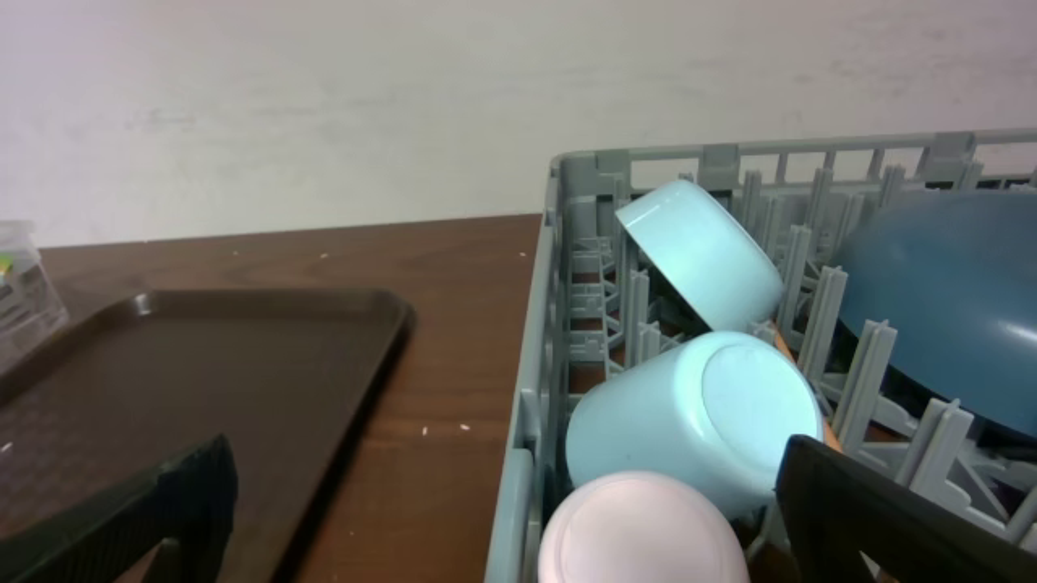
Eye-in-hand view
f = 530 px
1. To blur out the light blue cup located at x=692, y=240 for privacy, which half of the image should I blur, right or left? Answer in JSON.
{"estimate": "right"}
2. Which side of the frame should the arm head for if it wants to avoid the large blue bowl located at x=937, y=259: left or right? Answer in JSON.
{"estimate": "left"}
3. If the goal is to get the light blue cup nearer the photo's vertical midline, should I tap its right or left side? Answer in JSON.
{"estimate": "right"}
